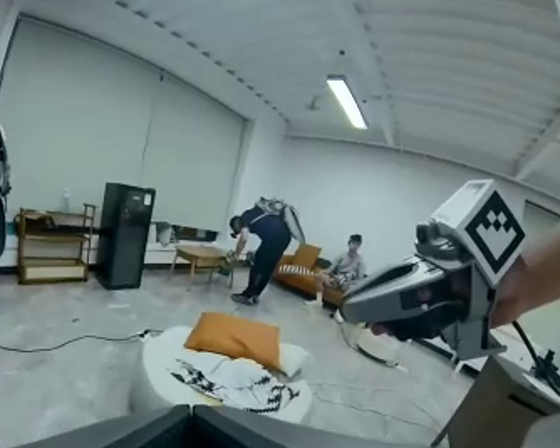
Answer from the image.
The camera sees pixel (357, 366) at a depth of 7 ft.
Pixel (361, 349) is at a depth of 9 ft.
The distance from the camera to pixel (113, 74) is 8 ft.
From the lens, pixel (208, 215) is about 13 ft away.
